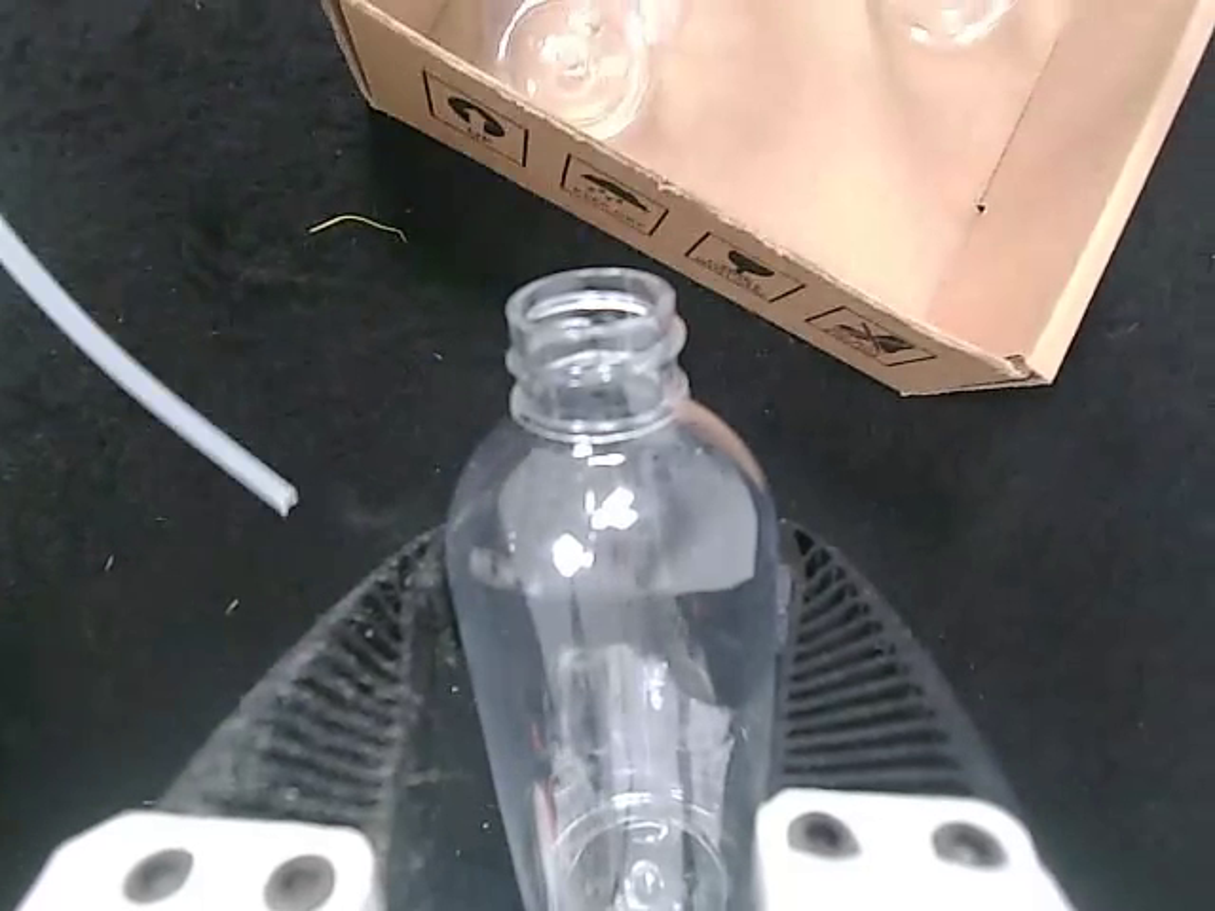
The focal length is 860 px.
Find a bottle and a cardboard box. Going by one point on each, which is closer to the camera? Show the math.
Bottle: at (617, 551), depth ≈ 10.7 cm
Cardboard box: at (655, 213), depth ≈ 18.1 cm
Comparison: 10.7 < 18.1
Answer: bottle
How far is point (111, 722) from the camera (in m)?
0.20
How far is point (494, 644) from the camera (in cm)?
11.4
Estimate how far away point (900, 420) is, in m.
0.22
